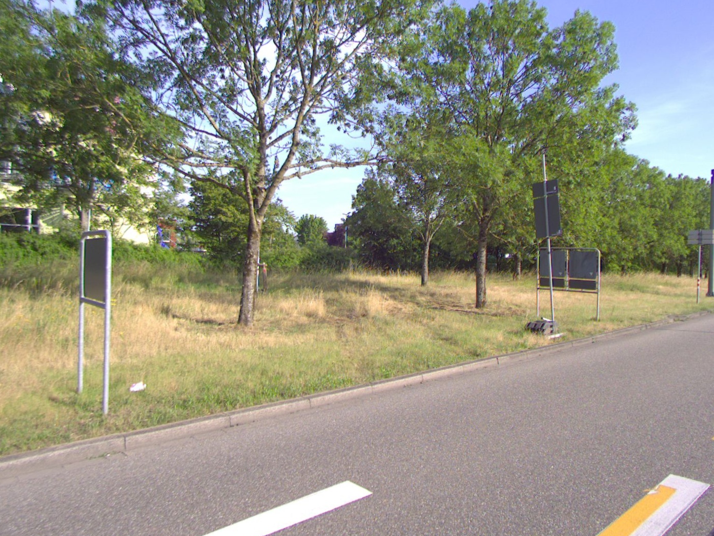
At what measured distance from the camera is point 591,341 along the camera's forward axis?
11.0m

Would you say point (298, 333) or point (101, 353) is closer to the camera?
point (101, 353)

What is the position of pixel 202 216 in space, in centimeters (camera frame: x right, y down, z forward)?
(-922, -296, 2978)

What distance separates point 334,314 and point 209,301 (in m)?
3.52

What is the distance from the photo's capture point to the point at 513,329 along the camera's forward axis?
11440mm

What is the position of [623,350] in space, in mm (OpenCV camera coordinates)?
(5067, 1513, 9964)

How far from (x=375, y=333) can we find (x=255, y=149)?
4575 millimetres

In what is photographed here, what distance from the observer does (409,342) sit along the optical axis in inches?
367

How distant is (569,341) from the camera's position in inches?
411

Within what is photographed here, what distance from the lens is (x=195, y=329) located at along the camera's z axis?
10586 mm

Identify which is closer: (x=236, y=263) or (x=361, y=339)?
(x=361, y=339)

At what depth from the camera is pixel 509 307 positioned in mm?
17636

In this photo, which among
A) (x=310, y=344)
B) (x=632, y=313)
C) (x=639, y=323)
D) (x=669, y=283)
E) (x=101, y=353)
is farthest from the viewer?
(x=669, y=283)

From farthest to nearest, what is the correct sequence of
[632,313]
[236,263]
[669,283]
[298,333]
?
[669,283]
[236,263]
[632,313]
[298,333]

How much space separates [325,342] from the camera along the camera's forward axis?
8.97 metres

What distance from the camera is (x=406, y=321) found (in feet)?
43.4

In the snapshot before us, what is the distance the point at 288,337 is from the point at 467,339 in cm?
341

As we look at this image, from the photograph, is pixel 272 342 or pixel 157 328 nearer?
pixel 272 342

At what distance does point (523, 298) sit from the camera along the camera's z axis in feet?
65.7

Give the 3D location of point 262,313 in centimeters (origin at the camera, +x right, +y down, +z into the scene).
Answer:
(-253, 115, 1350)

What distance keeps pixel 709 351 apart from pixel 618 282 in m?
25.1

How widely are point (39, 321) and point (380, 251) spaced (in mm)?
33052

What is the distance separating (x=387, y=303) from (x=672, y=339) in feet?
27.2
